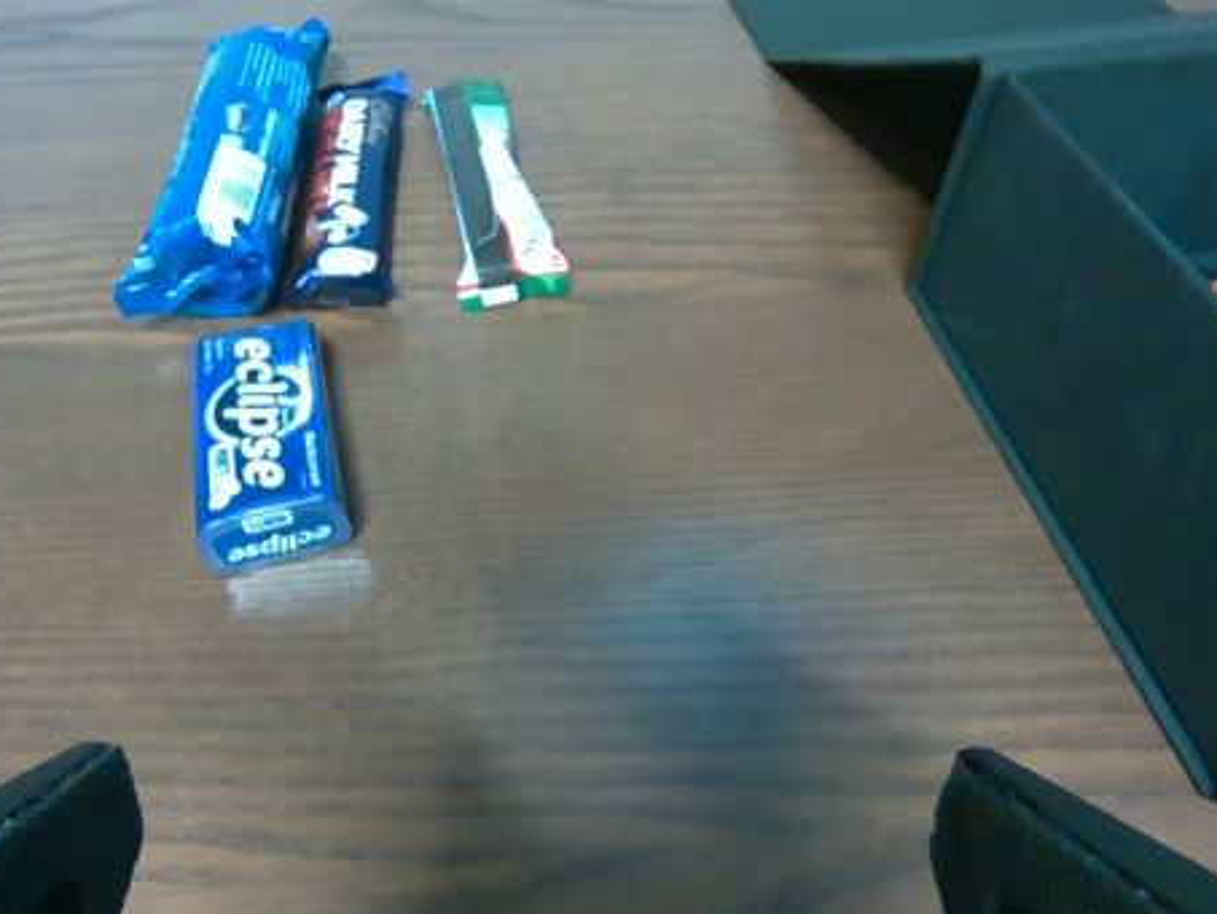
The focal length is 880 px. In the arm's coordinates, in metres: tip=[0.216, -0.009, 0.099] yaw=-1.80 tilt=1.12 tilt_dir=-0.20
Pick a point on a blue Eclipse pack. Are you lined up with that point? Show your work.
Blue Eclipse pack: pixel (267, 474)
Spot straight below the gripper: below the picture
Offset right in the picture ≈ -0.075 m
Offset up in the picture ≈ 0.116 m
Picture right, in the arm's axes = (cos(yaw), sin(yaw)) = (cos(-1.80), sin(-1.80)) = (-0.227, -0.974)
Picture up, in the arm's axes = (-sin(yaw), cos(yaw)) = (0.974, -0.227)
Move = offset right × picture right + offset up × picture up = -0.075 × (-0.227, -0.974) + 0.116 × (0.974, -0.227) = (0.130, 0.047) m
Goal = tip + move = (0.216, -0.009) + (0.130, 0.047) = (0.346, 0.038) m
Length of the move = √(0.130² + 0.047²) = 0.138 m
Lined up (within 0.02 m)? 0.138 ≥ 0.02, so no
